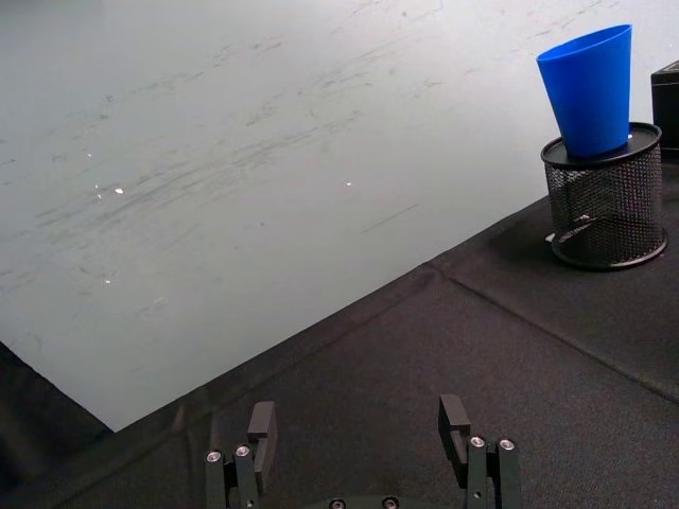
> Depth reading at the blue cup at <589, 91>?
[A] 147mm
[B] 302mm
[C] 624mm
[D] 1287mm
[B]
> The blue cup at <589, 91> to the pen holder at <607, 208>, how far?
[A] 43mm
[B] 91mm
[B]
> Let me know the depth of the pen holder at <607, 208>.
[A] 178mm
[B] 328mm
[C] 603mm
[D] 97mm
[B]
